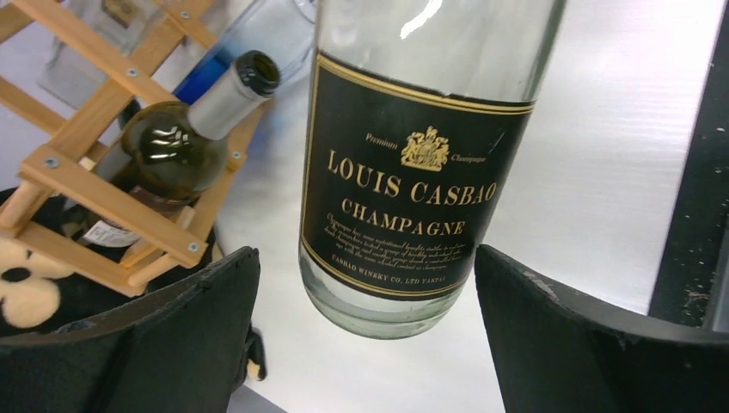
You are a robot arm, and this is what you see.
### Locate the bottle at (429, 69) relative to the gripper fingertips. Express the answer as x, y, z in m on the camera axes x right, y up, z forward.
(0.019, 0.059, -0.042)

